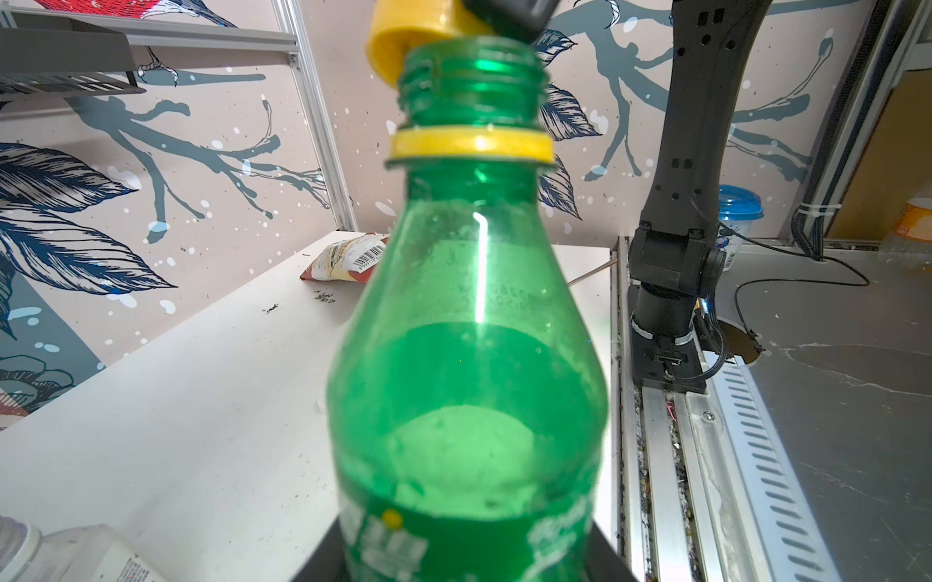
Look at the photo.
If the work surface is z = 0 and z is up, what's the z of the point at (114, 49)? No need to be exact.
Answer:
15 inches
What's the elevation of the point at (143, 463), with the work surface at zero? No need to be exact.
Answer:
0 inches
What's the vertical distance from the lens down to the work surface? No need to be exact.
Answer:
12 inches
